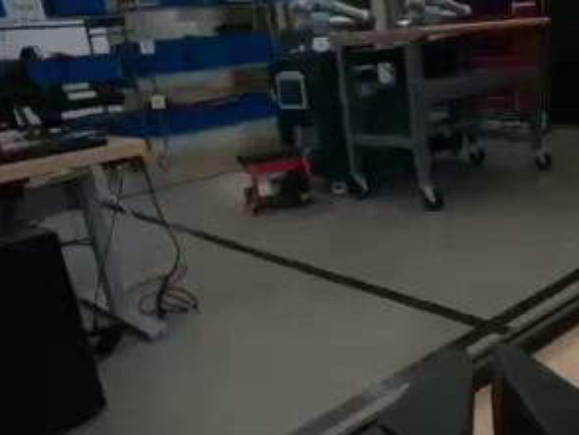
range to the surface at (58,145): 230 centimetres.
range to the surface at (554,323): 53 centimetres.
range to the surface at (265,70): 509 centimetres.
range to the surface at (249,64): 484 centimetres.
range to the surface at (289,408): 194 centimetres.
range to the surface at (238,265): 335 centimetres.
